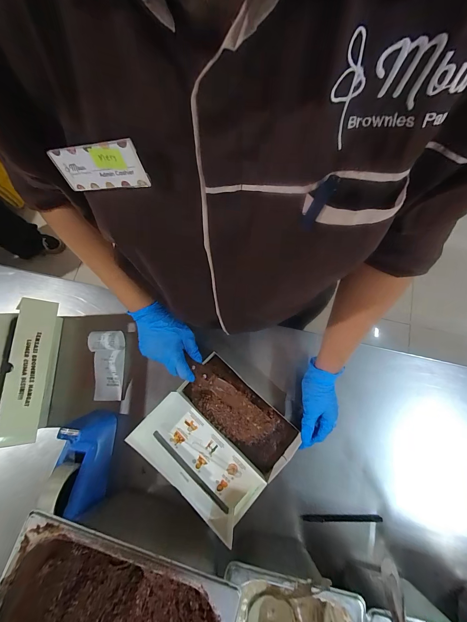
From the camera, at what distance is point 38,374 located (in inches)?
16.41

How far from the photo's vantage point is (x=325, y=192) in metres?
0.168

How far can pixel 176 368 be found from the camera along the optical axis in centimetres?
43.5

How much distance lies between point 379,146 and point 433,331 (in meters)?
2.000

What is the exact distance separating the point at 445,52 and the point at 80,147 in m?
0.216

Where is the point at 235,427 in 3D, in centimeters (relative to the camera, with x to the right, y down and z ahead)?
(0.3, 21.4, 48.1)

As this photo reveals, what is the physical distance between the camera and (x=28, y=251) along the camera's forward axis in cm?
143.3

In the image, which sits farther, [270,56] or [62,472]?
[62,472]

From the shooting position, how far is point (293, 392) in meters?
0.524

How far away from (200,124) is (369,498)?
0.603 m

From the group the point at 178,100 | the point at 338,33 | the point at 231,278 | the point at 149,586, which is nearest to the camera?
the point at 338,33

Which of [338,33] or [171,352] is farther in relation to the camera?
[171,352]

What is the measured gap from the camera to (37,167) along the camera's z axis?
211 mm

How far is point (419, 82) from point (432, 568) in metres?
0.729

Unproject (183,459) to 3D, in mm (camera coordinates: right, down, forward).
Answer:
(-86, 256, 448)

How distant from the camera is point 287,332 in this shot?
21.63 inches

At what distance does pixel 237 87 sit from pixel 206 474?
50.3cm

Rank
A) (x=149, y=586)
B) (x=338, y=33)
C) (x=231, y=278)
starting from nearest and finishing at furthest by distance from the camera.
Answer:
(x=338, y=33)
(x=231, y=278)
(x=149, y=586)

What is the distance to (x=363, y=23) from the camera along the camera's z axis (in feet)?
0.405

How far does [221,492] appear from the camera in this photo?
434mm

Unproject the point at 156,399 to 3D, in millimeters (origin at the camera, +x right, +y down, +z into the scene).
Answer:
(-157, 182, 533)

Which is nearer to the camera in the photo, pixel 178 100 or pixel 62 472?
pixel 178 100

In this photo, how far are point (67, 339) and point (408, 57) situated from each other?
664 mm
